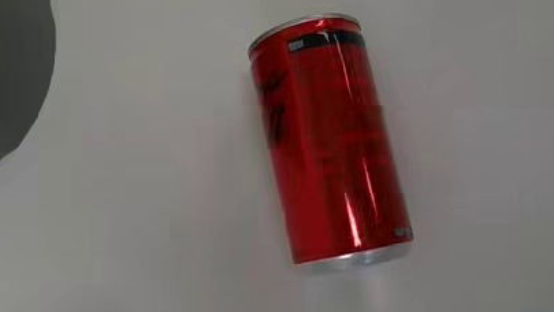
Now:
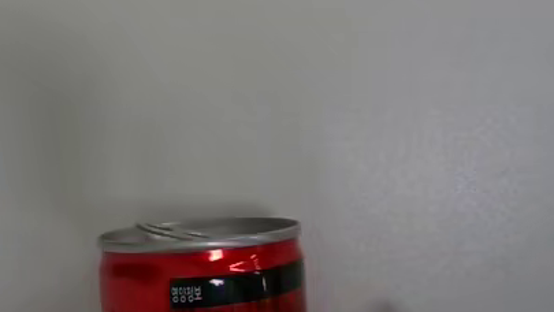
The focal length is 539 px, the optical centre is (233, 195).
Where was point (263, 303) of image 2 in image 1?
[337, 46]
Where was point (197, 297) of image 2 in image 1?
[301, 45]
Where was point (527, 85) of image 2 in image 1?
out of view
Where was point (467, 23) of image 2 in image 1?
out of view
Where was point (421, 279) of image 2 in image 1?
[449, 56]
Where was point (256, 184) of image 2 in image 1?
hidden
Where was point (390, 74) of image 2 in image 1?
out of view
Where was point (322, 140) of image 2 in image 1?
out of view
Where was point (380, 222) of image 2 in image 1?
[416, 28]
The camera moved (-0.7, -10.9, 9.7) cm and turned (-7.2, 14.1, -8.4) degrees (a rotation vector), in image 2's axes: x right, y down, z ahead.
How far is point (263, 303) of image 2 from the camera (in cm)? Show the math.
In image 1: (337, 46)
Lens distortion: small
With the camera's turn undone = (337, 46) rotated by (7.2, -14.1, 8.4) degrees = (231, -18)
Disparity in y = -18 − 303 = -321 px
Pixels from centre = -18 − 195 = -213 px
Depth = (focal length × move down − pixels from centre × move ahead) / disparity = (539 × (-10.9) − (-213) × 9.7) / (-321) = (-5875.1 − (-2066.1)) / (-321) = -3809 / (-321) = 11.9 cm
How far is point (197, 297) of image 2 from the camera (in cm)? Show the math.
In image 1: (301, 45)
Lens distortion: small
With the camera's turn undone = (301, 45) rotated by (7.2, -14.1, 8.4) degrees = (195, -28)
Disparity in y = -28 − 297 = -325 px
Pixels from centre = -28 − 195 = -223 px
Depth = (focal length × move down − pixels from centre × move ahead) / disparity = (539 × (-10.9) − (-223) × 9.7) / (-325) = (-5875.1 − (-2163.1)) / (-325) = -3712 / (-325) = 11.4 cm
